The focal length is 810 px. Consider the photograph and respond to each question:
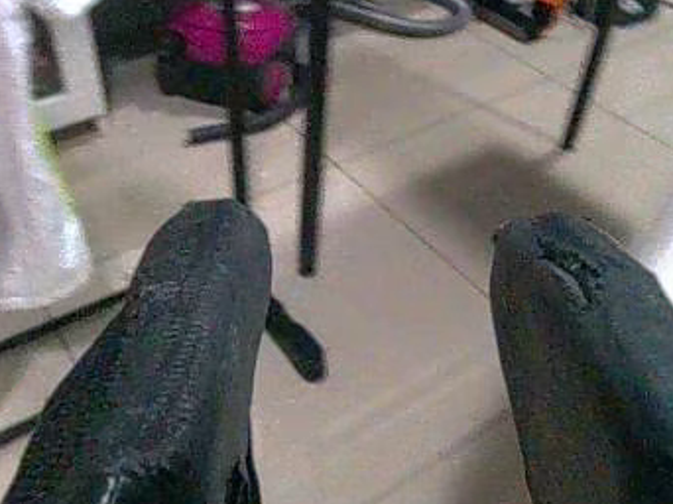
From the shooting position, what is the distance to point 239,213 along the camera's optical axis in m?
0.093

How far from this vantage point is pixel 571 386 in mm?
74

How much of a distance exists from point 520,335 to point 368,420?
0.937 m

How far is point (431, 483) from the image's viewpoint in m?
0.948

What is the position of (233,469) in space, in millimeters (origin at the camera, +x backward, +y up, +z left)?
(-74, -19, 9)

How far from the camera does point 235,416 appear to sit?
0.072m

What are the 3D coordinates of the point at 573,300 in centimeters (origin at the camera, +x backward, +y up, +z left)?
(-7.6, -0.4, -2.2)

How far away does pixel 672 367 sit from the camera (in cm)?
6.6

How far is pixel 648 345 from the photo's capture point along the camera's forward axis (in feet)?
0.224

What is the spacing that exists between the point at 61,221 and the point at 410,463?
484mm

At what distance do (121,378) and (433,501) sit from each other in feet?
3.015

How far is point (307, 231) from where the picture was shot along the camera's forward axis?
45.01 inches

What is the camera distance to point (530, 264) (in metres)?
0.086

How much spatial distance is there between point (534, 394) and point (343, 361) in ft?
3.256

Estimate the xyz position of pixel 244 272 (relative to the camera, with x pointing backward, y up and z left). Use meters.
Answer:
(-0.083, -0.002, 0.009)

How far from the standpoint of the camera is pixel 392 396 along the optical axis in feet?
3.382
